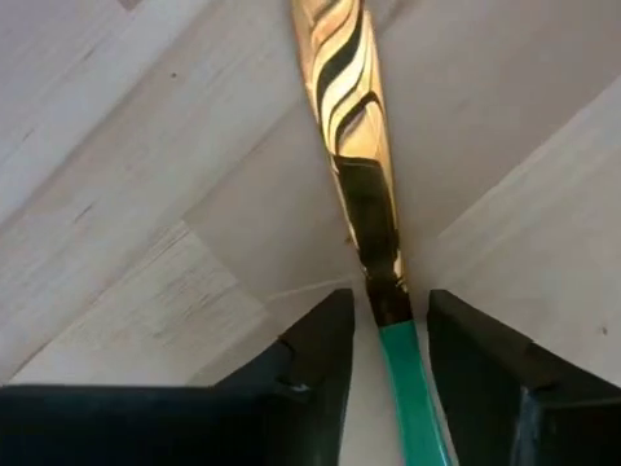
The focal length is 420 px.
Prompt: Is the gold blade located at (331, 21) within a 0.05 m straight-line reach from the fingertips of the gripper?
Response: no

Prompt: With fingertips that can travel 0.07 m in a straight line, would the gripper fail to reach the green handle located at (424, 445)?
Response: no

